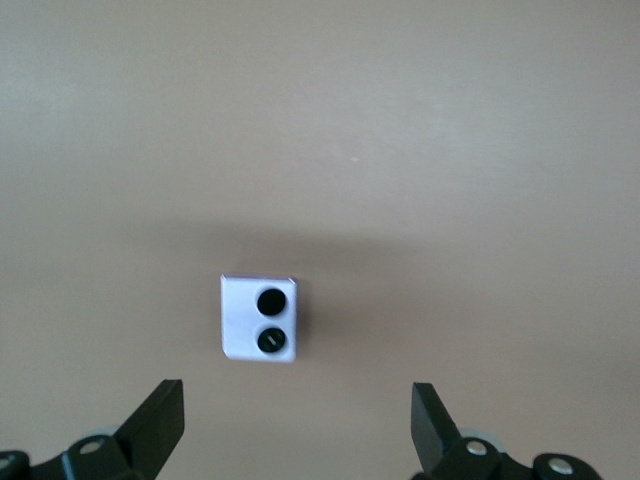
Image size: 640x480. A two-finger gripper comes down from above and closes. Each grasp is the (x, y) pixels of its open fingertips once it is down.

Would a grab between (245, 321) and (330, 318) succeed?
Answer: No

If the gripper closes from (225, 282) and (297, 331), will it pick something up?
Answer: No

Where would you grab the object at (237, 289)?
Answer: [[218, 313], [305, 317]]

